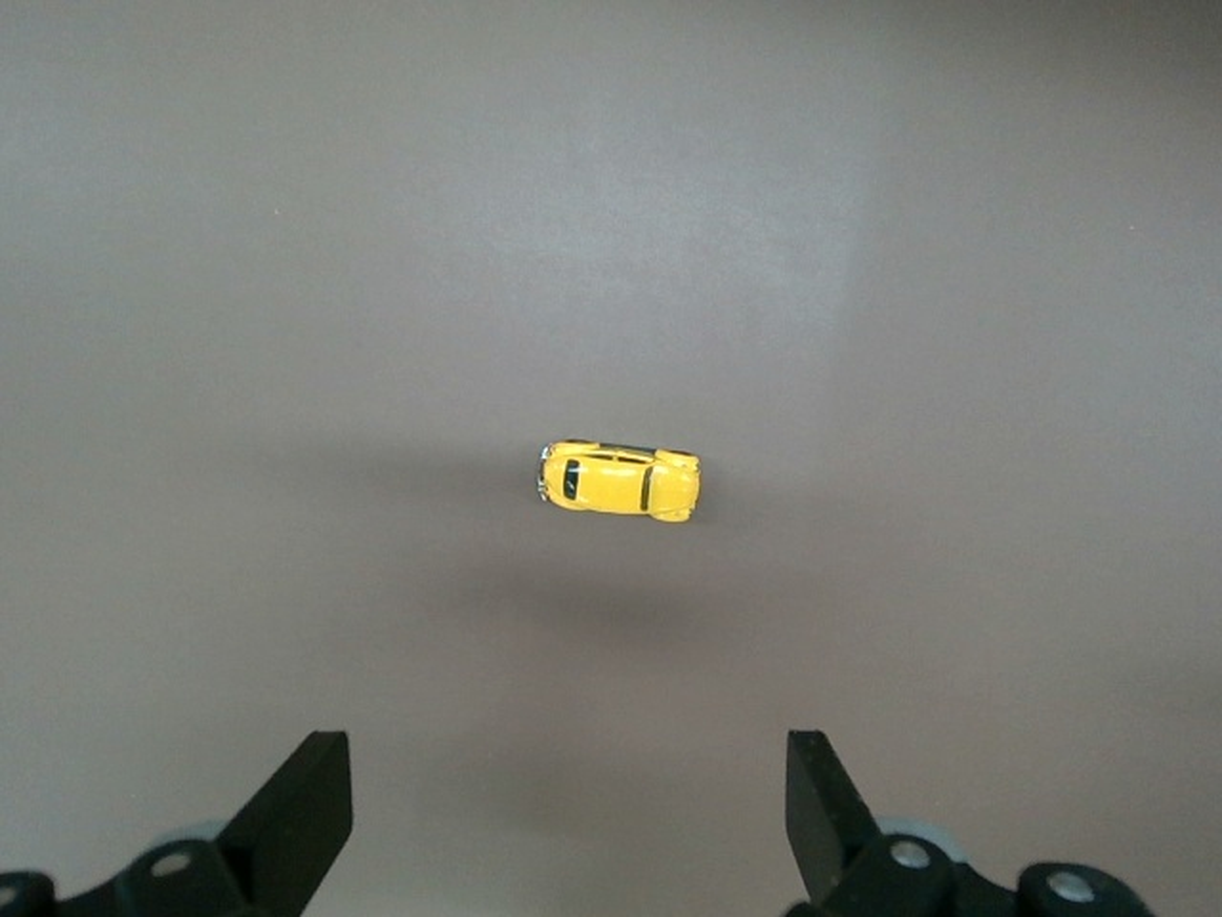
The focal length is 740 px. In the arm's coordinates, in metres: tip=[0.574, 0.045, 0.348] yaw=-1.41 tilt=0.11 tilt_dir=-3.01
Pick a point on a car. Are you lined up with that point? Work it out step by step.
Car: at (583, 472)
Going straight down, the gripper lands at: (602, 464)
Error right in the image ≈ -0.013 m
Error up in the image ≈ -0.005 m
Image right, in the arm's axes = (cos(yaw), sin(yaw)) = (cos(-1.41), sin(-1.41)) = (0.160, -0.987)
Image up, in the arm's axes = (-sin(yaw), cos(yaw)) = (0.987, 0.160)
Move = error right × image right + error up × image up = -0.013 × (0.160, -0.987) + (-0.005) × (0.987, 0.160) = (-0.007, 0.012) m
New position = tip + move = (0.574, 0.045) + (-0.007, 0.012) = (0.567, 0.057) m
Distance to move = √((-0.007)² + 0.012²) = 0.014 m
Lined up (within 0.02 m)? 0.014 < 0.02, so yes
